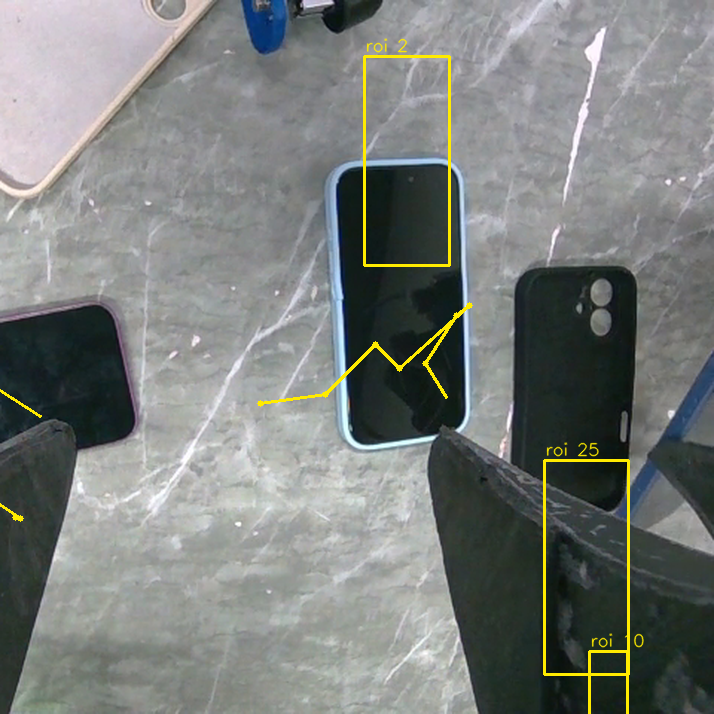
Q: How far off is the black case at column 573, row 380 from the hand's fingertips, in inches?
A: 11.8
